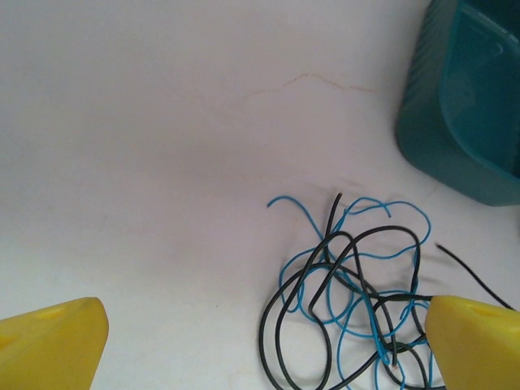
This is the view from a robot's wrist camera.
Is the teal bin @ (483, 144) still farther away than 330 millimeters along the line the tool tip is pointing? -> no
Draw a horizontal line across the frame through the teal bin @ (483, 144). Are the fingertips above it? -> no
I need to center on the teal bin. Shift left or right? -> right
